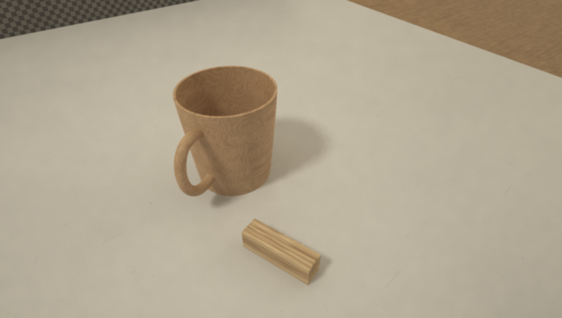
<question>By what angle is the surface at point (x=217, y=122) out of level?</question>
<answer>Approximately 86 degrees</answer>
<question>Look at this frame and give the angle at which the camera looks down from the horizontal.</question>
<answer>Approximately 40 degrees</answer>
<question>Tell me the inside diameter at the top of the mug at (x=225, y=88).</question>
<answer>Approximately 3.5 in</answer>
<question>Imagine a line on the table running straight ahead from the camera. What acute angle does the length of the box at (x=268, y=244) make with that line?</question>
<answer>Approximately 56 degrees</answer>
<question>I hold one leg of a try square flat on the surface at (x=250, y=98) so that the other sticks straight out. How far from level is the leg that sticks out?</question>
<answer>Approximately 5 degrees</answer>
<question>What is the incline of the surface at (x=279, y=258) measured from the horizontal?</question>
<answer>Approximately 90 degrees</answer>
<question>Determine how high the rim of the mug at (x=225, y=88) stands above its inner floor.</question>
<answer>Approximately 3.6 in</answer>
